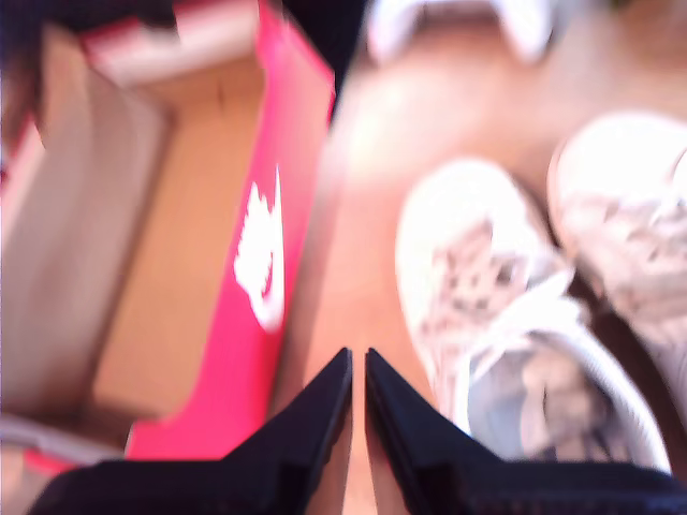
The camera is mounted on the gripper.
Prompt: How far is the surface at (53, 68) from me, looking through this camera (cm)?
Response: 44.9 centimetres.

Prompt: How far is the surface at (406, 199) from me, looking through this camera (cm)?
Response: 37.2 centimetres or so.

Prompt: Determine the additional camera distance of the surface at (231, 131) over the surface at (651, 401). (in cm)
Response: It's 22.4 centimetres farther away.

